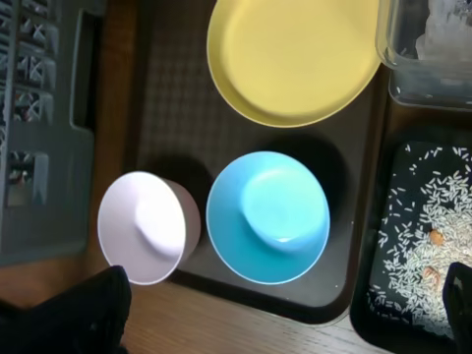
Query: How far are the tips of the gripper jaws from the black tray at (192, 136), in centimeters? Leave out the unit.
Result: 30.2
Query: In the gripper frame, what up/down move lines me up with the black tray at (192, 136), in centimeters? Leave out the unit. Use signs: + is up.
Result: -4.0
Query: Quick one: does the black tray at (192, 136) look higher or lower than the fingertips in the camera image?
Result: higher
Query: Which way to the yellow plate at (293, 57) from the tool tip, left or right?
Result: right
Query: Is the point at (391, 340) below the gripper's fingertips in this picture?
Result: yes
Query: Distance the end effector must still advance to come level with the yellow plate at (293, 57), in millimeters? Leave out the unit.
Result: 274
